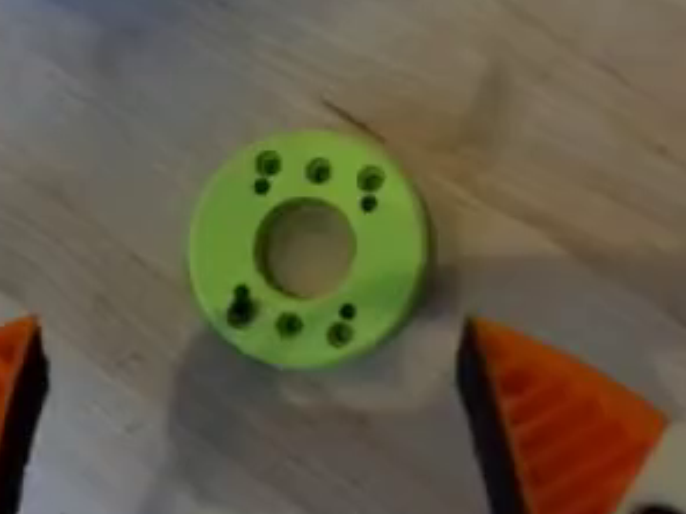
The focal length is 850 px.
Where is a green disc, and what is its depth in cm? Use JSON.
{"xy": [302, 167], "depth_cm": 31.3}
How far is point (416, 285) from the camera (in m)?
0.305
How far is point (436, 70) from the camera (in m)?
0.322
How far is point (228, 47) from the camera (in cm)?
33.9
